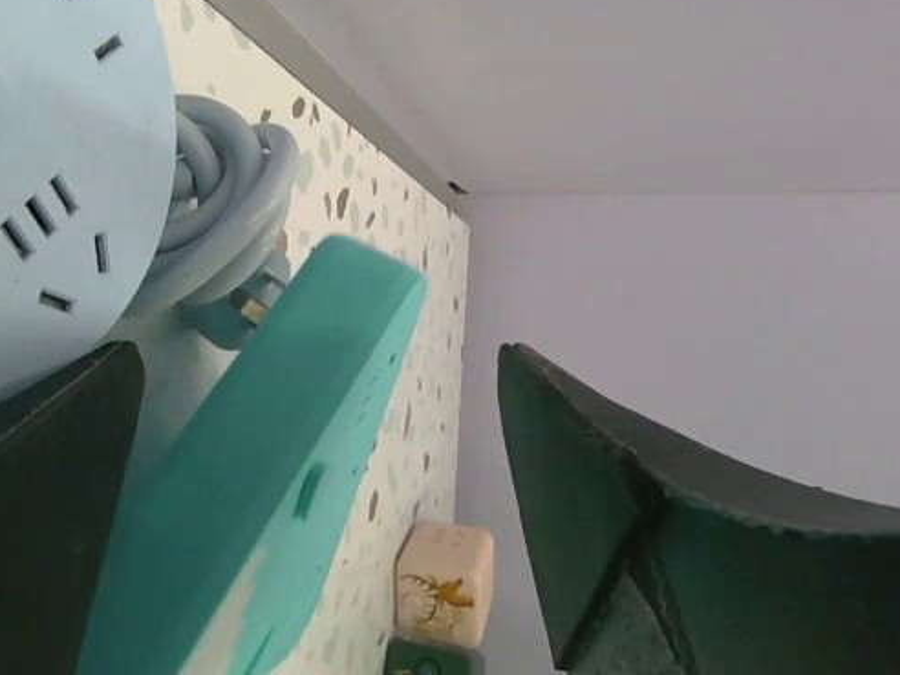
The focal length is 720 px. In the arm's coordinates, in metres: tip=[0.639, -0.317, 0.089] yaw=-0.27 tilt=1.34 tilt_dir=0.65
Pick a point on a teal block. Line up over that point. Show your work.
Teal block: at (273, 476)
Where the gripper would land: (179, 352)
Offset right in the picture: about 0.006 m
Offset up in the picture: about -0.028 m
Picture right, in the arm's axes = (cos(yaw), sin(yaw)) = (cos(-0.27), sin(-0.27)) = (0.964, -0.267)
Picture up, in the arm's axes = (-sin(yaw), cos(yaw)) = (0.267, 0.964)
Move = offset right * picture right + offset up * picture up = 0.006 * (0.964, -0.267) + (-0.028) * (0.267, 0.964) = (-0.002, -0.029) m
Target = tip + move = (0.639, -0.317) + (-0.002, -0.029) = (0.637, -0.346) m
Length of the move = sqrt((-0.002)^2 + (-0.029)^2) = 0.029 m
Lined up to begin with (within 0.02 m)? 0.029 >= 0.02, so no
